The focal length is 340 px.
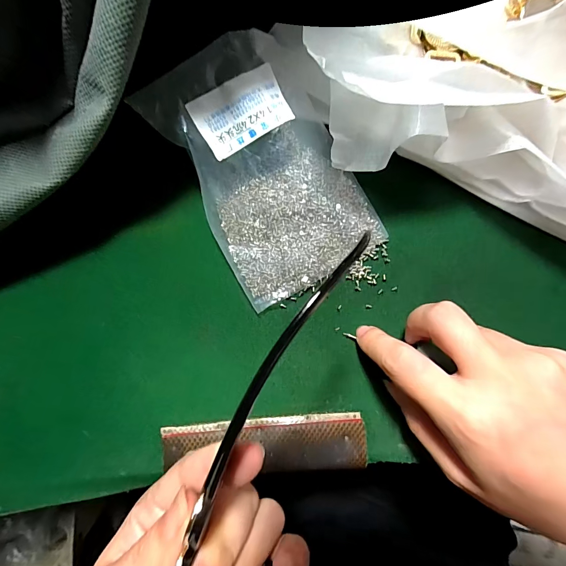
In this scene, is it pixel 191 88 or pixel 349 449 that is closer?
pixel 191 88

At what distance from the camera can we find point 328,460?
199 mm

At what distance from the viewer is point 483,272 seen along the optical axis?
0.211 m

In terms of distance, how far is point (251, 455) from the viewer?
0.120 meters

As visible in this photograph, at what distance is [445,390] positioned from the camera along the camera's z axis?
0.480 ft

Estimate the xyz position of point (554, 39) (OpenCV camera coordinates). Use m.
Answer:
(0.114, -0.102, 0.142)

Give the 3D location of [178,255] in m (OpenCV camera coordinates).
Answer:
(-0.063, -0.017, 0.205)

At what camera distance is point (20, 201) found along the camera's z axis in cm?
16.2

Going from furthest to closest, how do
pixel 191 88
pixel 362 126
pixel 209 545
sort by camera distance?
pixel 362 126, pixel 191 88, pixel 209 545

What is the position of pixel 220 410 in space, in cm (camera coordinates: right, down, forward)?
(-3.8, 7.7, 20.3)

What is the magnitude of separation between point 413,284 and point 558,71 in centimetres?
12.0

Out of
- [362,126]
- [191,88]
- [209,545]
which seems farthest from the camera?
[362,126]

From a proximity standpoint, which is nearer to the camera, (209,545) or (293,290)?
(209,545)

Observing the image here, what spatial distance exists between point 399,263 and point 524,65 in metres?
0.110

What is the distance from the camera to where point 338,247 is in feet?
0.657

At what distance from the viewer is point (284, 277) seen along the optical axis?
0.198 m

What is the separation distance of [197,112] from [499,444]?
0.201 m

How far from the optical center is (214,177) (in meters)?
0.181

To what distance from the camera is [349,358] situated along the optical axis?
0.204m

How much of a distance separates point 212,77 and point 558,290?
236 mm

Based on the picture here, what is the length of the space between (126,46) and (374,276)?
0.534ft

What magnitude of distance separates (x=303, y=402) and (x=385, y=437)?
0.053 meters
